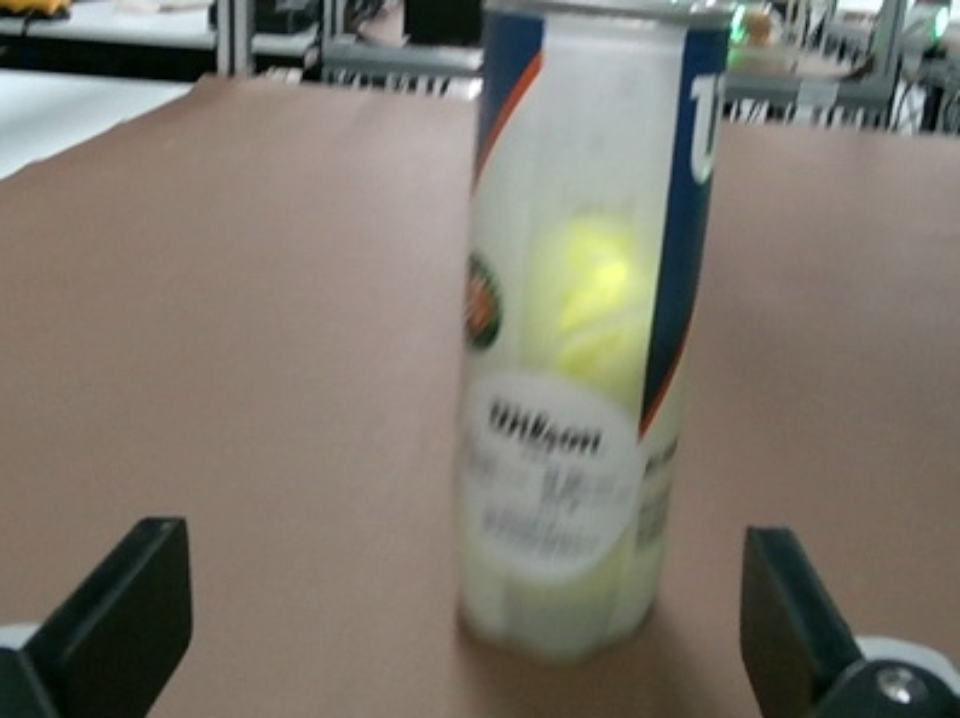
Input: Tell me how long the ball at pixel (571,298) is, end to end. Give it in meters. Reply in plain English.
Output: Lengthwise, the ball at pixel (571,298) comes in at around 0.051 m.
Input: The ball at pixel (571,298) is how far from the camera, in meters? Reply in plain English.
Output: The depth of the ball at pixel (571,298) is 0.266 m.
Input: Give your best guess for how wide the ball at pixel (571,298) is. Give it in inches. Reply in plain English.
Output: From the image, the width of the ball at pixel (571,298) is estimated at 1.4 in.
